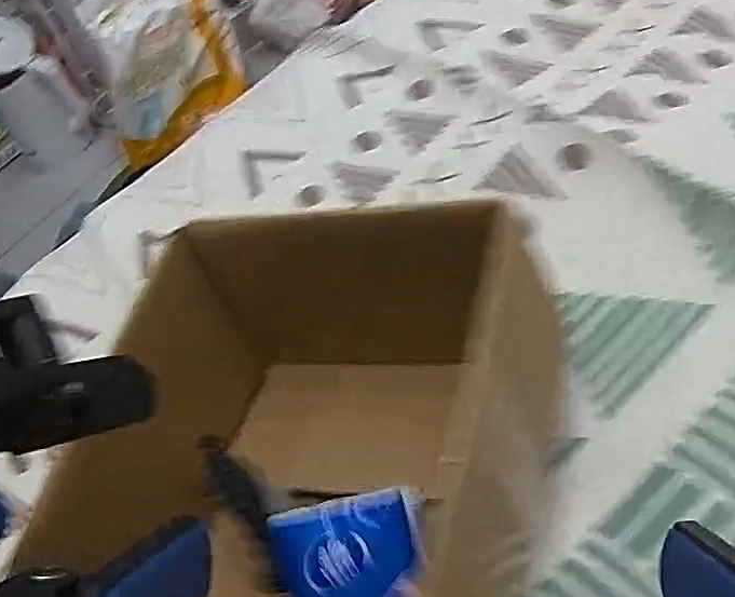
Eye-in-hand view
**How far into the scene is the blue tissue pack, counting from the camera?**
About 9.9 inches.

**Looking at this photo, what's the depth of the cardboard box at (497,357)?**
Looks like 9.4 inches.

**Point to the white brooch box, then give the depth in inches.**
I can't find the white brooch box in this picture.

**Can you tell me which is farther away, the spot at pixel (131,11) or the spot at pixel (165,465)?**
The farther one is the spot at pixel (131,11).

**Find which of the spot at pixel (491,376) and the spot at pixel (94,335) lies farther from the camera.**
The spot at pixel (94,335) is more distant.

